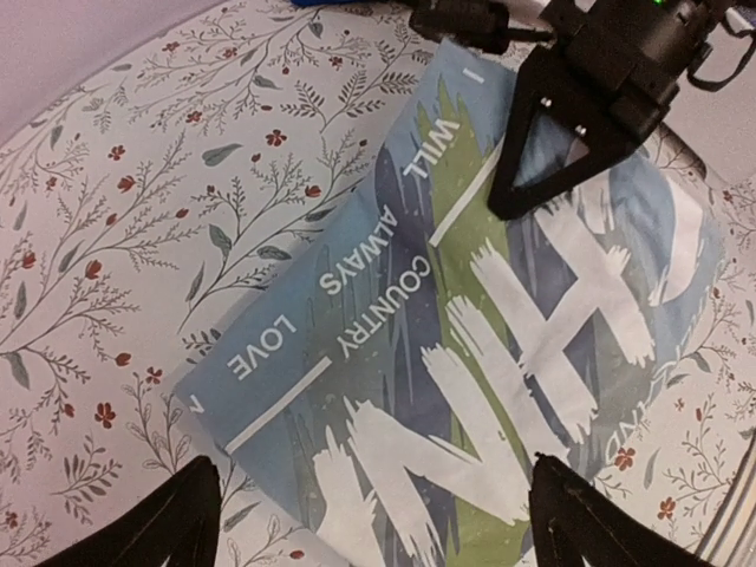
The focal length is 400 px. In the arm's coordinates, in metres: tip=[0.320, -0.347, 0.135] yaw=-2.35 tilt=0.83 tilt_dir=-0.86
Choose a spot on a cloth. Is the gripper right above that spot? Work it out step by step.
Cloth: at (440, 343)
Spot straight below the gripper: (355, 455)
Offset right in the picture: about 0.047 m
Offset up in the picture: about 0.063 m
Picture right, in the arm's axes = (cos(yaw), sin(yaw)) = (cos(-2.35), sin(-2.35)) = (-0.703, -0.711)
Picture up, in the arm's axes = (-sin(yaw), cos(yaw)) = (0.711, -0.703)
Move = offset right * picture right + offset up * picture up = 0.047 * (-0.703, -0.711) + 0.063 * (0.711, -0.703) = (0.012, -0.078) m
Target = tip + move = (0.320, -0.347) + (0.012, -0.078) = (0.332, -0.425) m
Distance to move = sqrt(0.012^2 + (-0.078)^2) = 0.079 m
Lined up (within 0.02 m)? 0.079 >= 0.02, so no
